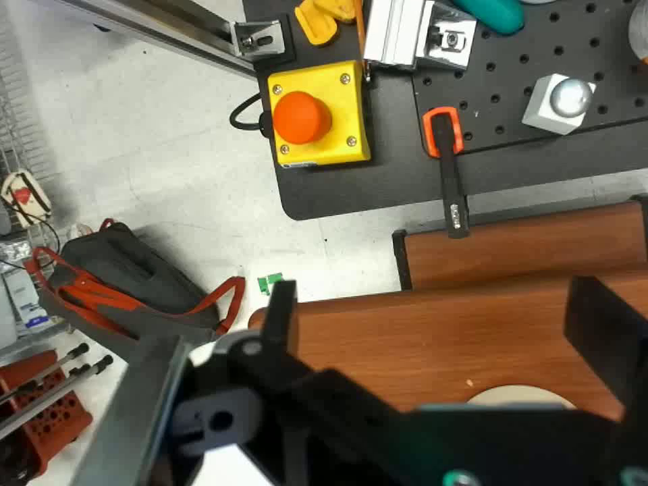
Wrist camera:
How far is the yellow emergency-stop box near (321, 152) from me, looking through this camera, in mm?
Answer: approximately 421 millimetres
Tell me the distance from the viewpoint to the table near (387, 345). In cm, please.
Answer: approximately 43.2 centimetres
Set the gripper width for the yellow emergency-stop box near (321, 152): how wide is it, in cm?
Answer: approximately 7.5 centimetres
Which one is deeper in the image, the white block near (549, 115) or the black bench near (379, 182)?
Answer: the black bench
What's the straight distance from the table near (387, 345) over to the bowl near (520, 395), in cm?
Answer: approximately 11.5 centimetres
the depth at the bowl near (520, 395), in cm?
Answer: approximately 40.5 centimetres
